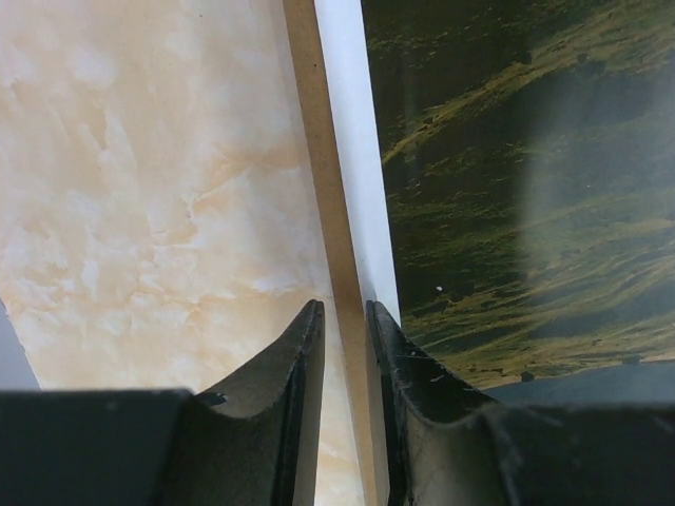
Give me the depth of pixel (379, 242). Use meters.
about 0.14 meters
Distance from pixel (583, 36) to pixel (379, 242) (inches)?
about 3 inches
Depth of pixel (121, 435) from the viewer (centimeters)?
about 3 centimeters
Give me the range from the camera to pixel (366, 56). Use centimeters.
about 12 centimeters
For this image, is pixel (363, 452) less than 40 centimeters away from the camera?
yes
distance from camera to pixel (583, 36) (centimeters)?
about 11 centimeters
